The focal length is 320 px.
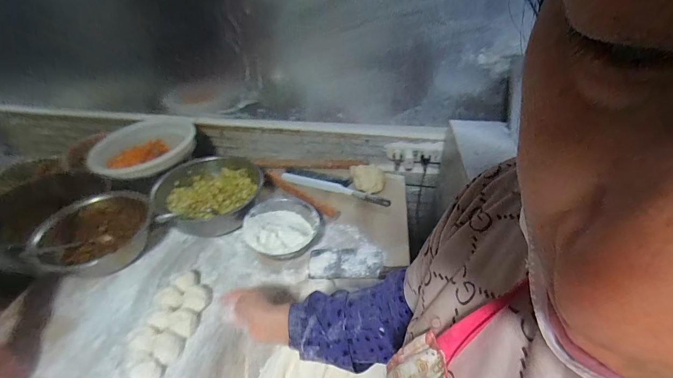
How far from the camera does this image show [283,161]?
106.8 centimetres

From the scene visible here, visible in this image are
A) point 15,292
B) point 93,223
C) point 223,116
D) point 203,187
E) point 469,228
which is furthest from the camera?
point 223,116

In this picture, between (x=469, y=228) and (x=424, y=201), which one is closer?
(x=469, y=228)

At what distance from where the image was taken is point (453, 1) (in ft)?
2.75

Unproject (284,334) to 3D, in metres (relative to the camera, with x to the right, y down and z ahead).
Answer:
(-0.081, 0.227, 0.496)

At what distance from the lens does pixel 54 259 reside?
2.295ft

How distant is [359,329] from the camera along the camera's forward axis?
18.13 inches

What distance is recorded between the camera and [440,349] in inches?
9.68

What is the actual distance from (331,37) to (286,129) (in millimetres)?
317

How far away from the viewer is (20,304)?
25.45 inches

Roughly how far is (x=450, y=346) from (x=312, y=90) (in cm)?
99.4

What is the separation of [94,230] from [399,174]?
0.88 metres

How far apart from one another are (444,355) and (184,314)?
0.56 m

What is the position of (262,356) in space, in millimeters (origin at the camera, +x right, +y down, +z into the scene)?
(-140, 314, 599)

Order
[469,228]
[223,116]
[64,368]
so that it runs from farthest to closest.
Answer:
[223,116] > [64,368] > [469,228]

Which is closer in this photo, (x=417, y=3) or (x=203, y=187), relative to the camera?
(x=417, y=3)

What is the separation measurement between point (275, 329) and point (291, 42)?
798mm

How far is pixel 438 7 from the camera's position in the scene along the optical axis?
2.770 ft

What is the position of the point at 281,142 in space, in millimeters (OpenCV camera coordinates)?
(-185, -158, 1084)

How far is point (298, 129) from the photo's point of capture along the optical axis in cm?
105.6

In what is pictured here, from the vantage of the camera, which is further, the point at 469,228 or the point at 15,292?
the point at 15,292

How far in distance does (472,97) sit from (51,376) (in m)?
1.16

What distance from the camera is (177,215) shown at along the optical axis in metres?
0.75
